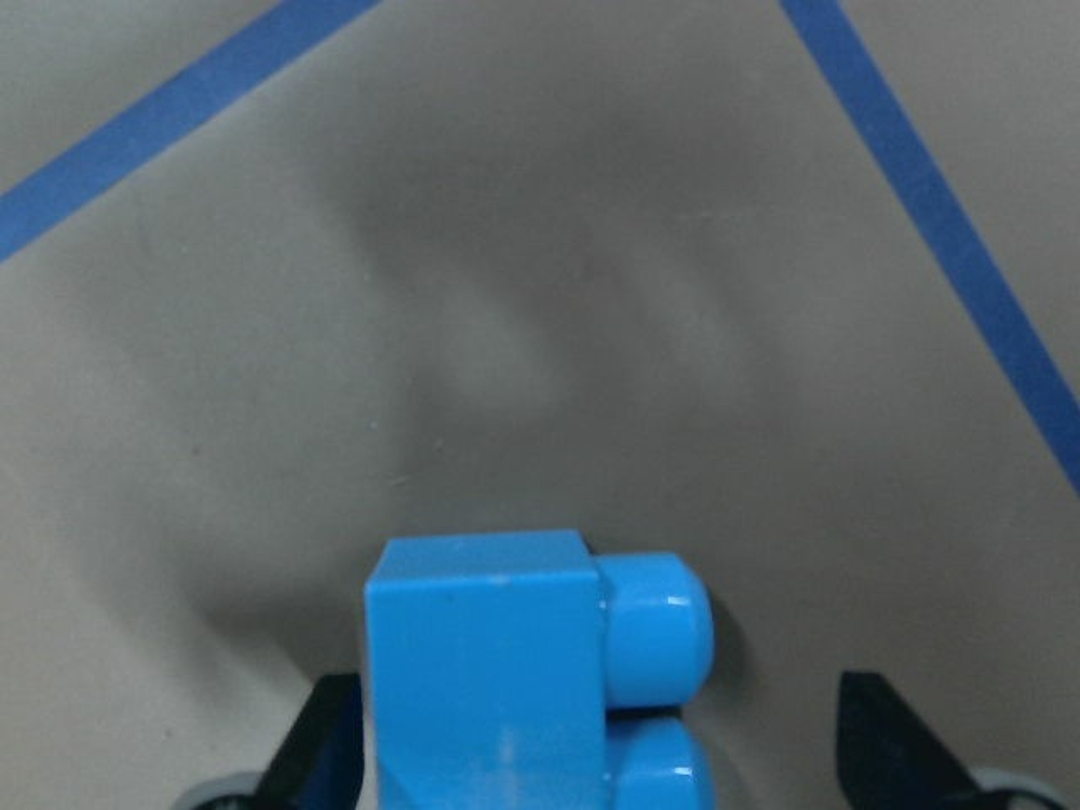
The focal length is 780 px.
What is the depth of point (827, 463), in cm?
15.9
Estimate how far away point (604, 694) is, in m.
0.130
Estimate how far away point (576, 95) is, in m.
0.150
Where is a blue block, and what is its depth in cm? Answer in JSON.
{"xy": [508, 640], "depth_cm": 12.4}
